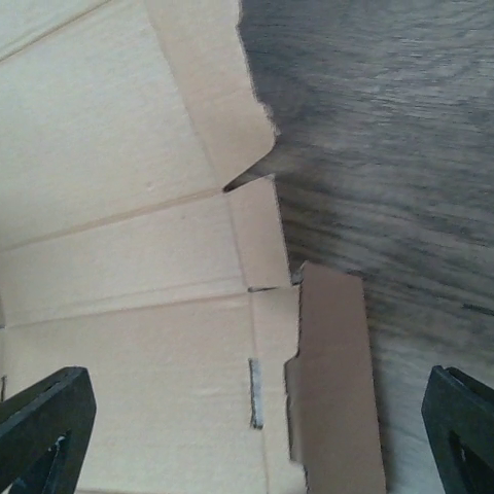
<question>Is it a move to the right to line the TCP up with the box seen at <91, 128>? (yes/no)</question>
<answer>no</answer>
<question>How far should the fingers shift up or down, in the wrist frame, to be in line with the box seen at <91, 128>?</question>
<answer>up 4.2 centimeters</answer>
<question>What is the depth gap between the gripper fingertips and the box seen at <91, 128>, along the approach direction only?</question>
<answer>12.6 centimeters</answer>
